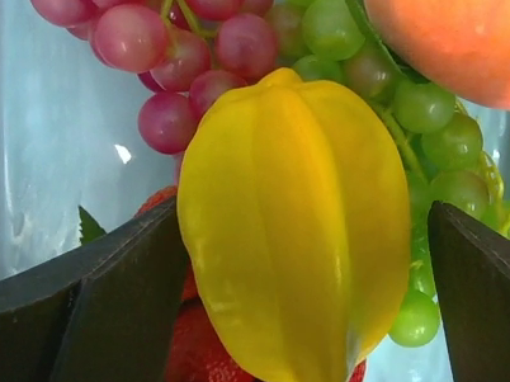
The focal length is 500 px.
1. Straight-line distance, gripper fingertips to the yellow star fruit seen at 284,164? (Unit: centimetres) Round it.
Roughly 6 centimetres
